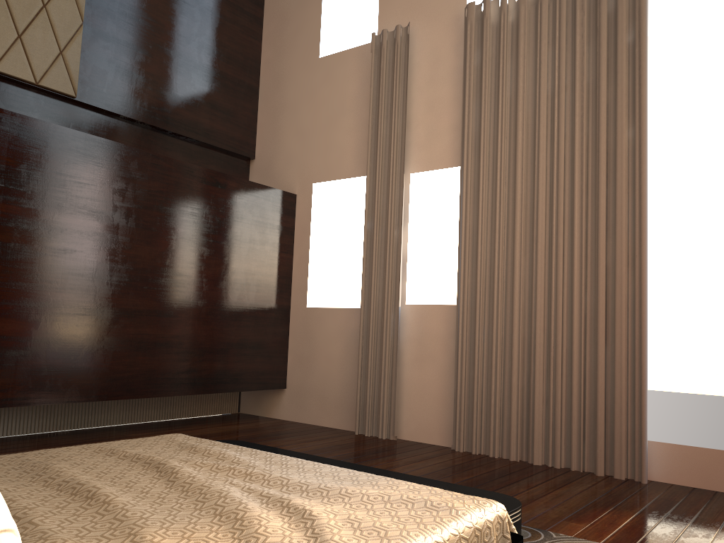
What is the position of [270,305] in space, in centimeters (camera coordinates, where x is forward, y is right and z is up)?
(553, -81, -30)

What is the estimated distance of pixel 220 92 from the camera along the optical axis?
589 centimetres

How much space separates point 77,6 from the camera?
4.76m

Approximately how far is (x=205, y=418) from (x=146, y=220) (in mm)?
1928

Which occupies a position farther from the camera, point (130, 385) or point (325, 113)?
point (325, 113)

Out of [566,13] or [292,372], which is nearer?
[566,13]

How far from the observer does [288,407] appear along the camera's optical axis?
5.62 metres

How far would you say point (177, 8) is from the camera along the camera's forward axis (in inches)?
217

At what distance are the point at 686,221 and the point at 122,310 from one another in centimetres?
399

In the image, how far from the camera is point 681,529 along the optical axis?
2806 mm

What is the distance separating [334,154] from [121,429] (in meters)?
2.87

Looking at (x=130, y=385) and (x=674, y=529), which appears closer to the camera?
(x=674, y=529)

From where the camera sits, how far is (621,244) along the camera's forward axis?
12.9 ft

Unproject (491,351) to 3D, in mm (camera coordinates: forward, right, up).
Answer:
(4437, 918, -568)

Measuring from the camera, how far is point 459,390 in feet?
14.8

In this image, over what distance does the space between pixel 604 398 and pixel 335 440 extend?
194cm

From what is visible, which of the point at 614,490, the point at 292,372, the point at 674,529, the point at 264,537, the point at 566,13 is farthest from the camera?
the point at 292,372

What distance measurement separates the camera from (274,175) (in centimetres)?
603

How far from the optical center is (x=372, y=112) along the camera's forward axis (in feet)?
17.4

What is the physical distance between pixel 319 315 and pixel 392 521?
4.06 metres

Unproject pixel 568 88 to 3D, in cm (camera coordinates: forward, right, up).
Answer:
(431, 142, 126)

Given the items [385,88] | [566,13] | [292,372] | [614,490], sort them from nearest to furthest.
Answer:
[614,490] → [566,13] → [385,88] → [292,372]

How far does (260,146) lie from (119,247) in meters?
2.22
